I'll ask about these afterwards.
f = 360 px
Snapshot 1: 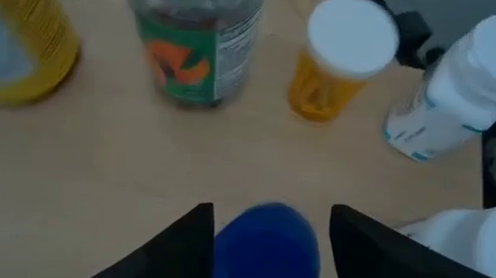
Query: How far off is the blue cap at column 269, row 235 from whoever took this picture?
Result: 0.119 m.
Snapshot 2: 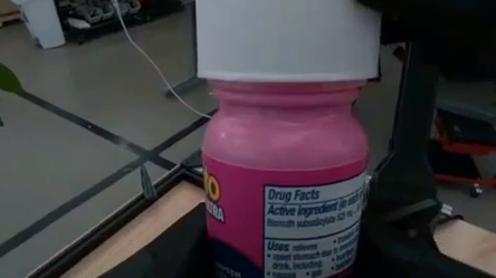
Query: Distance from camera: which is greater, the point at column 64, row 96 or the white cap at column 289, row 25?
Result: The point at column 64, row 96.
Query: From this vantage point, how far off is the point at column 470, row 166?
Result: 1.980 m.
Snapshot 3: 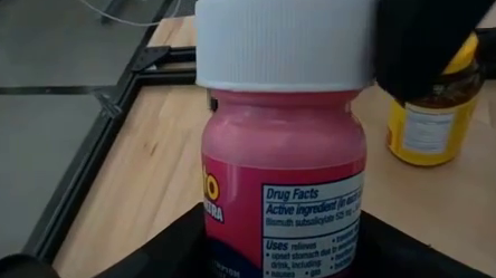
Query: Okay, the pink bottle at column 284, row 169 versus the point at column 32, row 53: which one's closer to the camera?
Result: The pink bottle at column 284, row 169.
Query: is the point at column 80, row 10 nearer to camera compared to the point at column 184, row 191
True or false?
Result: False.
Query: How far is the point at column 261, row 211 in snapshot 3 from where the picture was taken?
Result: 0.070 m.
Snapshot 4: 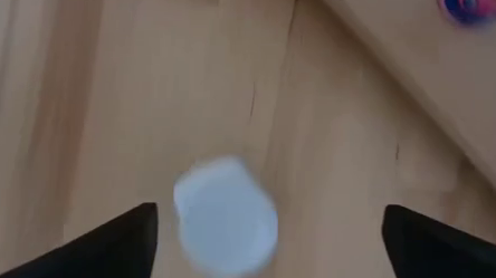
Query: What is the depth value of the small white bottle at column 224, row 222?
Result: 0.142 m.
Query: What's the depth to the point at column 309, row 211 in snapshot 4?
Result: 0.229 m.
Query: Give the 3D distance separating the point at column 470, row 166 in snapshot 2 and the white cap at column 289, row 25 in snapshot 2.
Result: 2.278 m.
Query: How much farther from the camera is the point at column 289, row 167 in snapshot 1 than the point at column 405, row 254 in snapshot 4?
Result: 0.126 m.
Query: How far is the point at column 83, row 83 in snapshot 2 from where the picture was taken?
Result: 3.043 m.
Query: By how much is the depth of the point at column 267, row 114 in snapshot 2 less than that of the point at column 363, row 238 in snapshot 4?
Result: 0.164 m.
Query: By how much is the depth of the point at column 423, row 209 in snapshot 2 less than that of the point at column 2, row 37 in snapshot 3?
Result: 2.524 m.
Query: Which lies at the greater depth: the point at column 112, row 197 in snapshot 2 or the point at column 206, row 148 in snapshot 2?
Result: The point at column 112, row 197 in snapshot 2.
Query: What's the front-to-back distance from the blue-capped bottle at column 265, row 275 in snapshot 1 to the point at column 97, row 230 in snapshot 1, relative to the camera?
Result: 0.084 m.
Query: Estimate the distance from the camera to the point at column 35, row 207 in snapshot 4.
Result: 0.205 m.
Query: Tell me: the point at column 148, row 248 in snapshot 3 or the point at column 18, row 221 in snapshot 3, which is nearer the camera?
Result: The point at column 148, row 248 in snapshot 3.
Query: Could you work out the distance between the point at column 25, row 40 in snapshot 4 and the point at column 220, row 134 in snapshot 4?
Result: 0.123 m.
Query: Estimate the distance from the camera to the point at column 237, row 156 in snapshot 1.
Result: 0.220 m.
